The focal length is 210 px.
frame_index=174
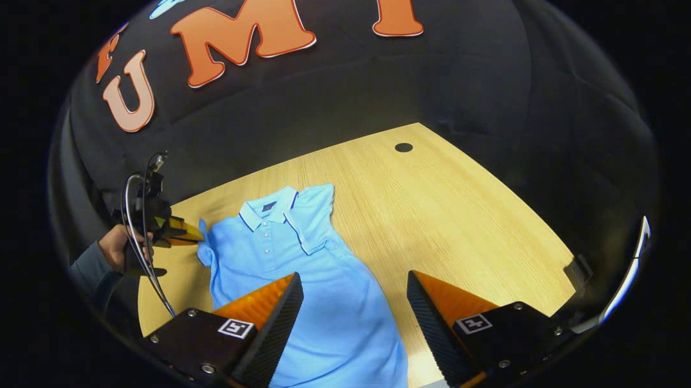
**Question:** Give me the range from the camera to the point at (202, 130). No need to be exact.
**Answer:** 47 centimetres

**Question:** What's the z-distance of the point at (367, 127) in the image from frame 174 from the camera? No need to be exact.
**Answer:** 64 centimetres

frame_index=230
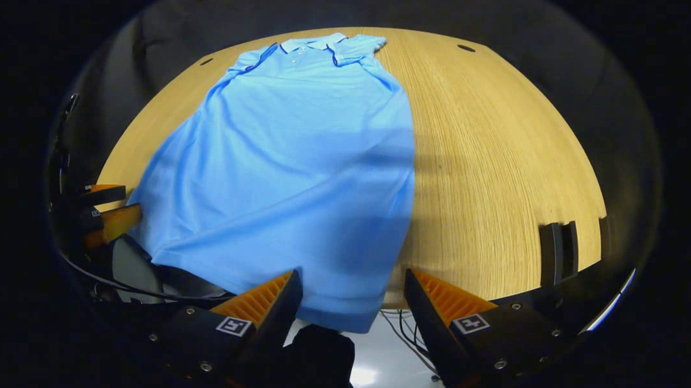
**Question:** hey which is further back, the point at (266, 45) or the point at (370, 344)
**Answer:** the point at (370, 344)

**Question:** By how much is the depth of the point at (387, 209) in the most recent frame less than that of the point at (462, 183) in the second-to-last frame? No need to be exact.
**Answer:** 26 centimetres

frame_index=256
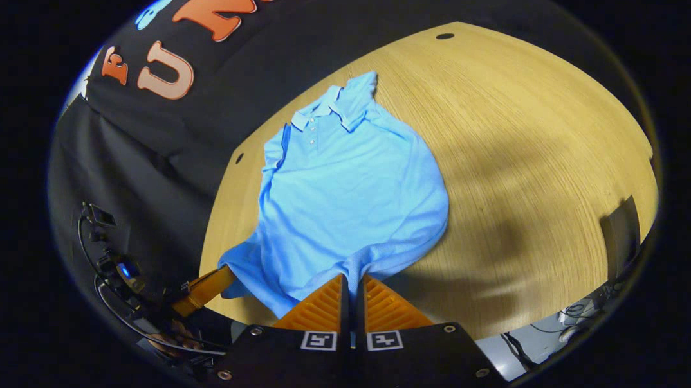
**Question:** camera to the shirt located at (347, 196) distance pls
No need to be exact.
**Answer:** 27 centimetres

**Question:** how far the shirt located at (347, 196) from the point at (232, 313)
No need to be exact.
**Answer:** 35 centimetres

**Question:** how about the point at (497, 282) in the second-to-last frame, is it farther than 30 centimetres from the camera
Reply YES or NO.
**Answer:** NO

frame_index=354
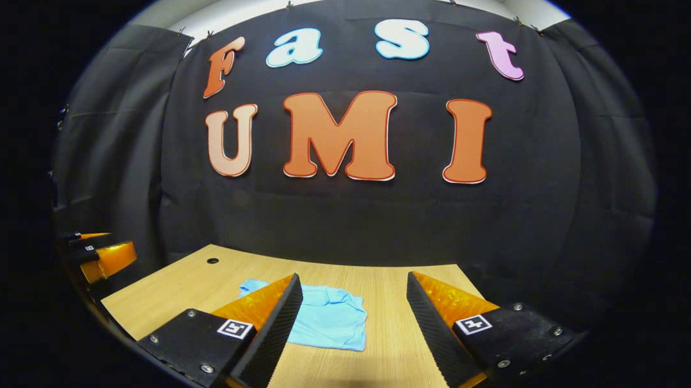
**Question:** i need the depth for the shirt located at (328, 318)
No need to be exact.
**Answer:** 41 centimetres

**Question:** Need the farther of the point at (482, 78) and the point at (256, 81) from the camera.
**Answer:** the point at (256, 81)

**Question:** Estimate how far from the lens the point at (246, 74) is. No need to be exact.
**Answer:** 61 centimetres

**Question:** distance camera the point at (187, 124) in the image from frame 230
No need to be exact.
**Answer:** 23 centimetres

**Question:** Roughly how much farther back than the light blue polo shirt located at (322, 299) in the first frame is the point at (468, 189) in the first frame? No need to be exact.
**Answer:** 11 centimetres

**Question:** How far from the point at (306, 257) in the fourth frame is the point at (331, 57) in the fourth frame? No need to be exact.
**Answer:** 82 centimetres

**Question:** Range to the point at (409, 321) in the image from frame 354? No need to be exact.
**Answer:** 40 centimetres

